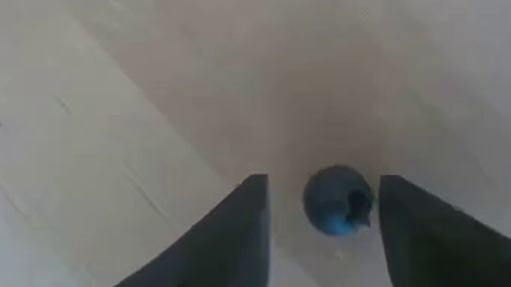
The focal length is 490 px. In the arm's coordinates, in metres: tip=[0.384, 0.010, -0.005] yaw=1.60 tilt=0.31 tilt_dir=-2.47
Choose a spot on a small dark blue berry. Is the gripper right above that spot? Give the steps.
Small dark blue berry: at (335, 199)
Where the gripper would land: (331, 201)
Error right in the image ~ 0.001 m
Error up in the image ~ 0.001 m
Image right, in the arm's axes = (cos(yaw), sin(yaw)) = (cos(1.60), sin(1.60)) = (-0.029, 1.000)
Image up, in the arm's axes = (-sin(yaw), cos(yaw)) = (-1.000, -0.029)
Move = error right * image right + error up * image up = 0.001 * (-0.029, 1.000) + 0.001 * (-1.000, -0.029) = (-0.001, 0.001) m
Target = tip + move = (0.384, 0.010) + (-0.001, 0.001) = (0.383, 0.011) m
Distance to move = sqrt((-0.001)**2 + 0.001**2) = 0.001 m
Lined up (within 0.02 m)? 0.001 < 0.02, so yes
